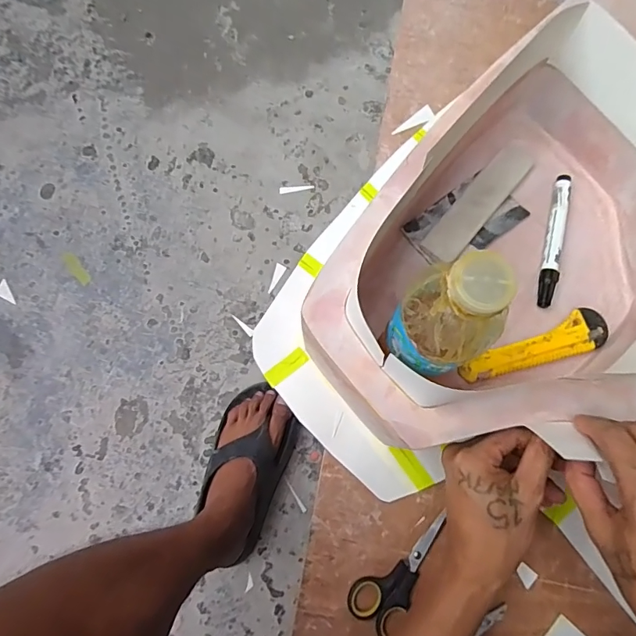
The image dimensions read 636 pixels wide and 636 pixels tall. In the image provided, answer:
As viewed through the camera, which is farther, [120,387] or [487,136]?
[120,387]

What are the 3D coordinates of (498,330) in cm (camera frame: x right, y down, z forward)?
(10.3, 0.7, 25.3)

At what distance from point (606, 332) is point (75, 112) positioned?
90.4 cm

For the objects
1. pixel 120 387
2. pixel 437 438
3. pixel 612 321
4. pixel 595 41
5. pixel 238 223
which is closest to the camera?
pixel 437 438

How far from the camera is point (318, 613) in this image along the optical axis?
0.41 meters

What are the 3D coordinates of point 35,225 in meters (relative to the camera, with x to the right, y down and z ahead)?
(-0.484, -0.159, 0.762)

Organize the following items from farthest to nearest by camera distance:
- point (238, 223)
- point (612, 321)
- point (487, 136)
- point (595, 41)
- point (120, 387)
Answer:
1. point (238, 223)
2. point (120, 387)
3. point (487, 136)
4. point (612, 321)
5. point (595, 41)

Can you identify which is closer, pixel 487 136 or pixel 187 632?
pixel 487 136

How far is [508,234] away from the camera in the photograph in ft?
1.49

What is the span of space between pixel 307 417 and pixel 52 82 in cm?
81.4

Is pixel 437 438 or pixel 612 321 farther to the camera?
pixel 612 321

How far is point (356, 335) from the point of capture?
1.139 feet

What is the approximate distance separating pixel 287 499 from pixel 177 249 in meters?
0.44

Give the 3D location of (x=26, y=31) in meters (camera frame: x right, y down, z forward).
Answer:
(-0.566, -0.555, 0.862)

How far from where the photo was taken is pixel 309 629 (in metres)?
0.41

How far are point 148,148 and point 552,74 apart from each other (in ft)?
2.13

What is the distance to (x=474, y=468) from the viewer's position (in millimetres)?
329

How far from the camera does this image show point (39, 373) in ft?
2.31

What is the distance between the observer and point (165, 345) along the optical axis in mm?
715

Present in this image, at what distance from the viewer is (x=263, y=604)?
0.62m

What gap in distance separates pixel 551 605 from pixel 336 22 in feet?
3.30

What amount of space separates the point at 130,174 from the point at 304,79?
37.4 centimetres

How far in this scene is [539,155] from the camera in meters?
0.47
